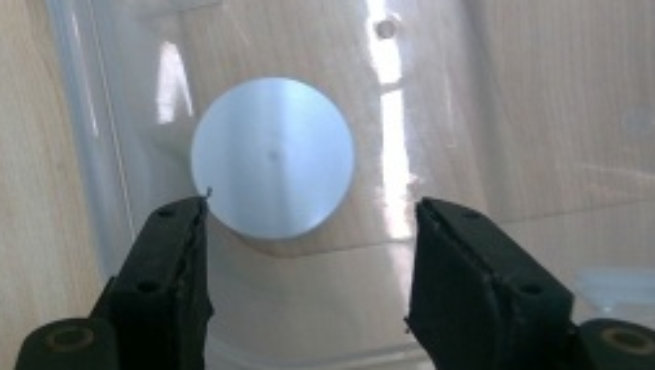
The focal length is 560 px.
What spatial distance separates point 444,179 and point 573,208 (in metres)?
0.046

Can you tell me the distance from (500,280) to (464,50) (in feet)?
0.439

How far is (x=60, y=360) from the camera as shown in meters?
0.061

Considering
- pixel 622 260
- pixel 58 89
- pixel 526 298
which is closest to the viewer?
pixel 526 298

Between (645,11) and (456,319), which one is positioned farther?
(645,11)

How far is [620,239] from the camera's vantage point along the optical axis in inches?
8.19

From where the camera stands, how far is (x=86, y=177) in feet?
0.627

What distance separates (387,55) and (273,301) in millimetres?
94

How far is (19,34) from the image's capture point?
18.6 centimetres

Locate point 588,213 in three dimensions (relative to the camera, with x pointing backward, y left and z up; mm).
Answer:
(-206, -90, -10)

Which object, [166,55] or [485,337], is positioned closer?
[485,337]

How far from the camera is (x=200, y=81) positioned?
191mm

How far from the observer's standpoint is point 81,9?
186mm

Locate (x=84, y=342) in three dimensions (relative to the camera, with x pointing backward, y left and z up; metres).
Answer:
(-0.064, 0.029, -0.019)

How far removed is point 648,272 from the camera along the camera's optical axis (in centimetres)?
21.0

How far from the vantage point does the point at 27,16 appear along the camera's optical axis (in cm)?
18.5

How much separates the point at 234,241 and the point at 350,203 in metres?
0.043

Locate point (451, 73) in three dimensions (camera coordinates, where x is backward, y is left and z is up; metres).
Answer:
(-0.197, -0.041, 0.037)

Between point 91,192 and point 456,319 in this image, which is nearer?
point 456,319

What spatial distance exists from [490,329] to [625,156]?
0.152 metres

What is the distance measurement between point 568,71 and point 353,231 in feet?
0.295

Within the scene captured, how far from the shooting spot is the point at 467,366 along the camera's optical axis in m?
0.085

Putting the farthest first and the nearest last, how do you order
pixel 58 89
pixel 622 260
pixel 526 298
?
pixel 622 260 → pixel 58 89 → pixel 526 298
